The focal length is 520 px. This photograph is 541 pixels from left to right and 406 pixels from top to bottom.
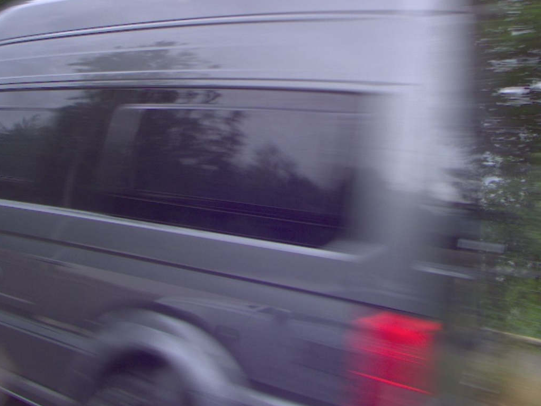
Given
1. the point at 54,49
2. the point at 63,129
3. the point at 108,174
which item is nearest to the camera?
the point at 108,174

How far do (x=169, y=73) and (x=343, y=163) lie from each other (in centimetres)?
117

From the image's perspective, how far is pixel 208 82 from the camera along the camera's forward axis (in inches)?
105

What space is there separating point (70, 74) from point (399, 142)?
2133 millimetres

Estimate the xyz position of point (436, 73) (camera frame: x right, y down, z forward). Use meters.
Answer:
(0.68, -0.51, 2.13)

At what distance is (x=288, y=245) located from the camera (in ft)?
7.44

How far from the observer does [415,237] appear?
2041mm

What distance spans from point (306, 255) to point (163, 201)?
823 millimetres

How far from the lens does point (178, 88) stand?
110 inches

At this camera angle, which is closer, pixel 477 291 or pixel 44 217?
pixel 477 291

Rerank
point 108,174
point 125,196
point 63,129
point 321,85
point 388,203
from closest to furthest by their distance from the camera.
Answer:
point 388,203, point 321,85, point 125,196, point 108,174, point 63,129

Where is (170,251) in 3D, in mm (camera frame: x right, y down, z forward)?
(-477, 224, 2507)

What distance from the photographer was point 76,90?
3.16m

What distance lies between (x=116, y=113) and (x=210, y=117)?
71cm

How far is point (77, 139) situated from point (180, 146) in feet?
2.78

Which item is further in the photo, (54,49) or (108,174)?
(54,49)

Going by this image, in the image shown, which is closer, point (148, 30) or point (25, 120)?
point (148, 30)

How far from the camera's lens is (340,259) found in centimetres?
211

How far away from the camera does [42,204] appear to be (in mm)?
3050

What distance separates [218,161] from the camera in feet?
8.30

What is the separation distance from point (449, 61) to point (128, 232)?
170cm

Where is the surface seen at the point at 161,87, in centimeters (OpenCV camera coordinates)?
(-57, -57, 272)

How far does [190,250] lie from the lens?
2.45m
